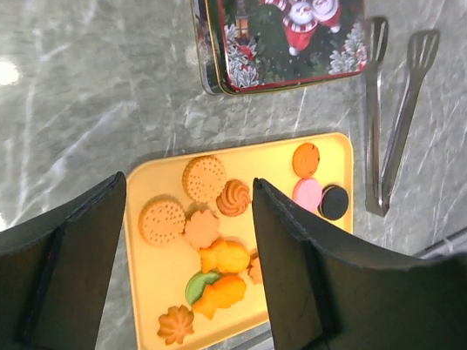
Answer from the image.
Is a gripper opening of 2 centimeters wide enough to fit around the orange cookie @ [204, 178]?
no
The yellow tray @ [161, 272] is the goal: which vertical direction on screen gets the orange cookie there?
down
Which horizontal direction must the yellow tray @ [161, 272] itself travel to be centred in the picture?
right
